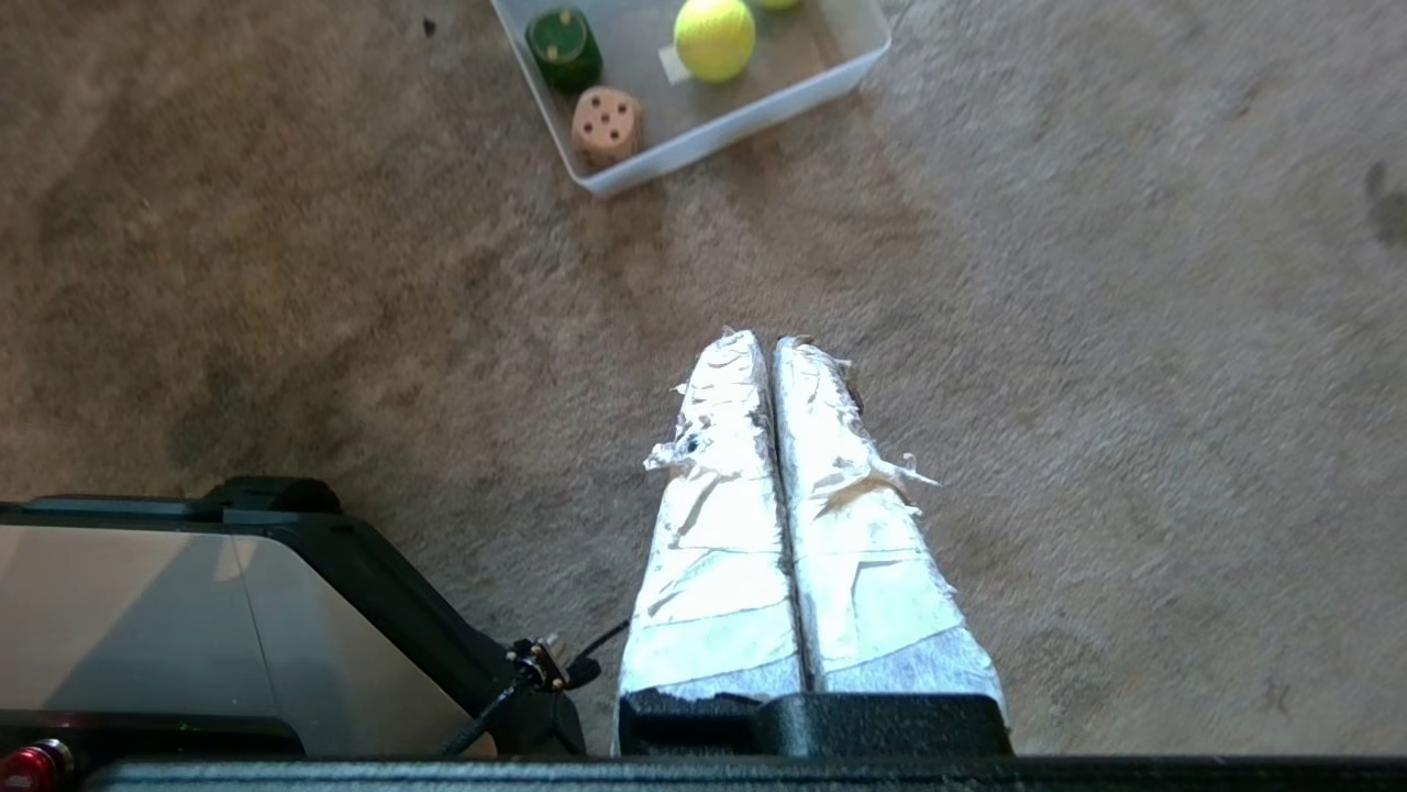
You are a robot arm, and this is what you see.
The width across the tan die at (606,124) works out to 6 centimetres.
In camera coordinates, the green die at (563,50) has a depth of 55 centimetres.
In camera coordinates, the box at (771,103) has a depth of 55 centimetres.
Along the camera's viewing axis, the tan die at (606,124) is 55 centimetres out.
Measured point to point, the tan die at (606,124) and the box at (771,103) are 13 centimetres apart.
